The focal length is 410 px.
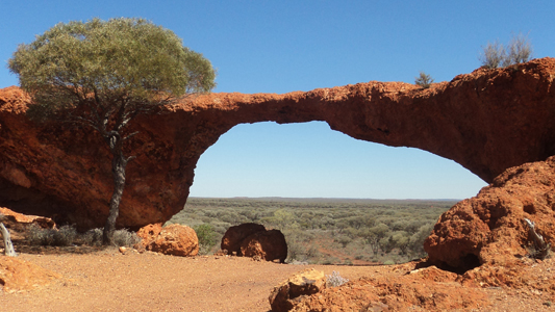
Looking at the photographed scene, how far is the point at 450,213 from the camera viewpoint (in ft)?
23.5

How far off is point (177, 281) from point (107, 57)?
623 centimetres

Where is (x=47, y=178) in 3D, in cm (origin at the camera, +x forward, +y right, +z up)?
(1554, -829, -82)

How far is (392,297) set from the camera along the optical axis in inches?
177

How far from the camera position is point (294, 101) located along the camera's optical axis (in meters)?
14.7

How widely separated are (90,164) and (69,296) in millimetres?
8731

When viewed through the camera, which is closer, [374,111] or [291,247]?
[374,111]

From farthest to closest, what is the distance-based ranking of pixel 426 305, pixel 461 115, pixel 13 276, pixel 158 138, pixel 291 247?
pixel 291 247 > pixel 158 138 > pixel 461 115 > pixel 13 276 > pixel 426 305

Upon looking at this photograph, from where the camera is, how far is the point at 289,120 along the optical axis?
15.4 meters

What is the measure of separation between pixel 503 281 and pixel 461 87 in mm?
7265

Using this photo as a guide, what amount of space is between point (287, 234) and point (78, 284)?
1468 cm

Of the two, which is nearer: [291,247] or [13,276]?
[13,276]

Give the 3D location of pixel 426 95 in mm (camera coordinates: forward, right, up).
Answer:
(11907, 4392, 1792)

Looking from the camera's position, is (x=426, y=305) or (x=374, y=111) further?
(x=374, y=111)

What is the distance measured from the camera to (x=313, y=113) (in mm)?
14945

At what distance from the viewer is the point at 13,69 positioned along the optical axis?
13.3m

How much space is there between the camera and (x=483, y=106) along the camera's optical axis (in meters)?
10.4

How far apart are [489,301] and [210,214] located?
37.3 meters

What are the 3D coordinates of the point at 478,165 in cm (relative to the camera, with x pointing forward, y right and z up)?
(1187, 598, -29)

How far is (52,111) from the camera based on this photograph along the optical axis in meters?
13.2

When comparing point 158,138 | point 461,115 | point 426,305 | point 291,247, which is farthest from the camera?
point 291,247

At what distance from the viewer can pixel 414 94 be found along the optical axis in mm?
12215

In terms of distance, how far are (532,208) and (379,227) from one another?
21735 millimetres
